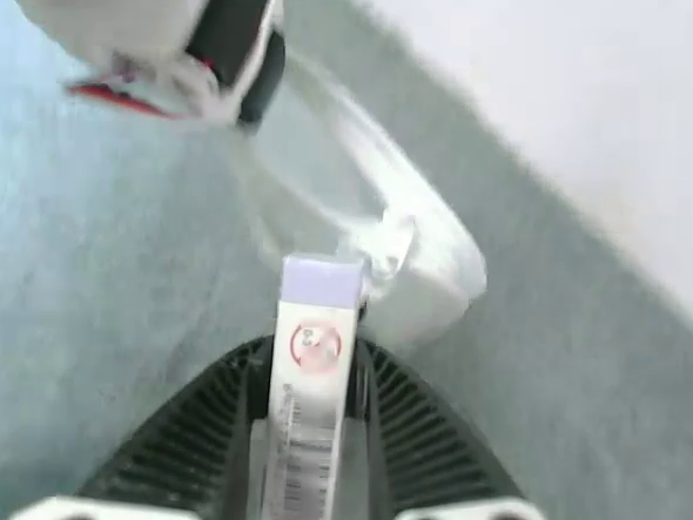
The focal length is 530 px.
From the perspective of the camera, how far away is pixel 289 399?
0.119 m

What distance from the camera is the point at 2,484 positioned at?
0.944 ft

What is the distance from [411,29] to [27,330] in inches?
18.13

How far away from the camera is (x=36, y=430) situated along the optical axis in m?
0.306

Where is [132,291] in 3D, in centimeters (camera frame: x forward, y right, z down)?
(36.3, -14.6, 2.2)

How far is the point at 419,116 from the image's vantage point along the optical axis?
1.746ft

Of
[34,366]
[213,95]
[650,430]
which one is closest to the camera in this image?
[213,95]

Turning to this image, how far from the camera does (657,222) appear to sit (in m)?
0.454

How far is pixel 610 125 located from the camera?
452 millimetres

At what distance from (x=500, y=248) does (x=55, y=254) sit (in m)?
0.346

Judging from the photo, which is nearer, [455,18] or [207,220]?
[207,220]

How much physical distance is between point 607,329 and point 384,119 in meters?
0.277

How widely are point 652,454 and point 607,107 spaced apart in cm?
27.7

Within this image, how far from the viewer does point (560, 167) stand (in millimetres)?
502

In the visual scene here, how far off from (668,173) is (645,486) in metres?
0.243

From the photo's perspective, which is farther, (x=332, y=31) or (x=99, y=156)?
(x=332, y=31)

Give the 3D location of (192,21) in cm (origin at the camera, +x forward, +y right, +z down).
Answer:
(14.1, -4.1, -6.3)

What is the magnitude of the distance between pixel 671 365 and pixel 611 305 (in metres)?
0.064

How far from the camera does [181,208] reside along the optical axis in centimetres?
40.6

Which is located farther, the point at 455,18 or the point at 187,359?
the point at 455,18

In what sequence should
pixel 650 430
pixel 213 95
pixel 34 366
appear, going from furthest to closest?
1. pixel 650 430
2. pixel 34 366
3. pixel 213 95

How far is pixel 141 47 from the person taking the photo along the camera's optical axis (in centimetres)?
14.3

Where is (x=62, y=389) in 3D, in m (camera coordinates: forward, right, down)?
(0.321, -0.170, 0.077)
